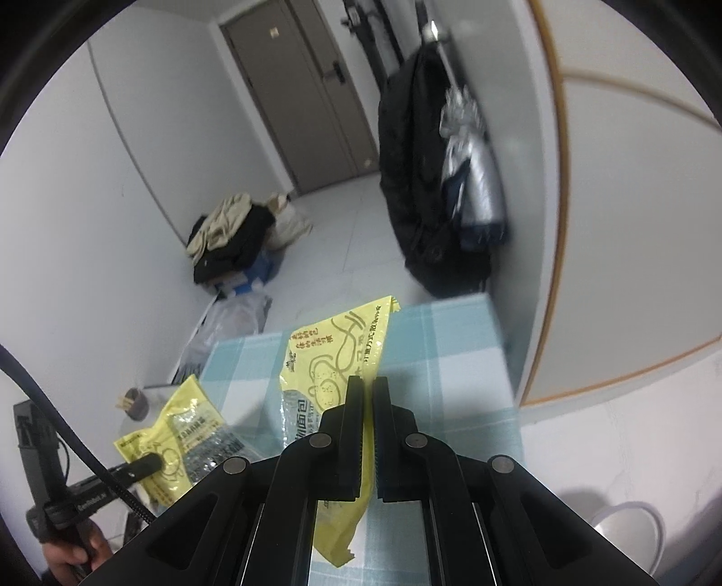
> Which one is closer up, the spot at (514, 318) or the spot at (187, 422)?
spot at (187, 422)
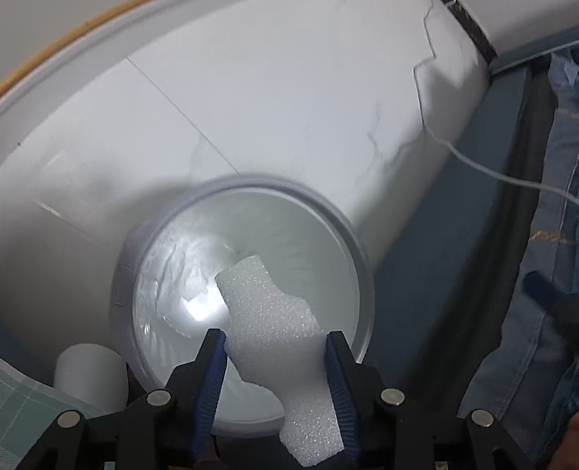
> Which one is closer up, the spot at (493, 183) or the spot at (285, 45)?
spot at (493, 183)
